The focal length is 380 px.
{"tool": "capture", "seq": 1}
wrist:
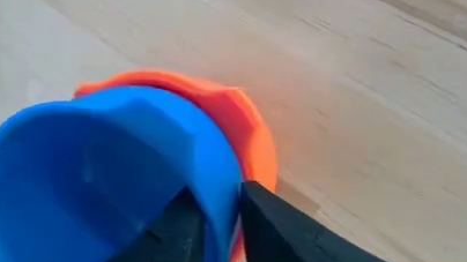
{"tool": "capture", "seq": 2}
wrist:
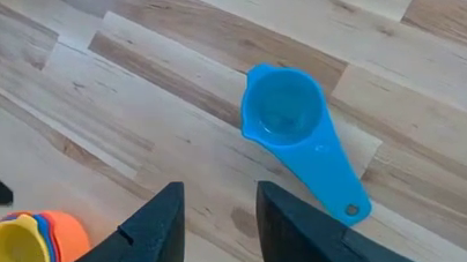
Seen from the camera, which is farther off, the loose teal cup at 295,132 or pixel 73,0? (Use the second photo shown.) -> Pixel 73,0
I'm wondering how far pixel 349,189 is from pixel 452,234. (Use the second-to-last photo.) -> Around 40 mm
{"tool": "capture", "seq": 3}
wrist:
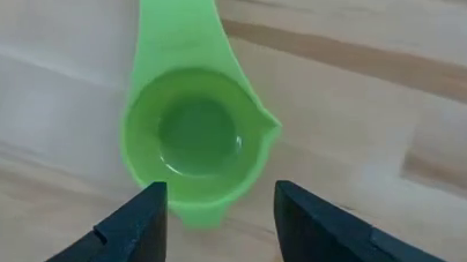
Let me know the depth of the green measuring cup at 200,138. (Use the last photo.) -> Around 196 mm
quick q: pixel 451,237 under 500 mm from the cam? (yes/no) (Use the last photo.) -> Yes
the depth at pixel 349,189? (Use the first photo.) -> Around 166 mm
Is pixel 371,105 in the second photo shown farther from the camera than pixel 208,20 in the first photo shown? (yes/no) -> Yes
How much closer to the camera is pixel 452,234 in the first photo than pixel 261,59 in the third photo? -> 40 mm
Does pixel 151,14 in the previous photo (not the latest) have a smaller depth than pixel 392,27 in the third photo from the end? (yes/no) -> No
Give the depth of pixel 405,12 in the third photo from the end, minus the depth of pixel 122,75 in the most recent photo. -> -47 mm
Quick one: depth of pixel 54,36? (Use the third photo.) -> Around 199 mm
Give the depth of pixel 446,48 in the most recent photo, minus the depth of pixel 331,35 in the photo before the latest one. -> -125 mm
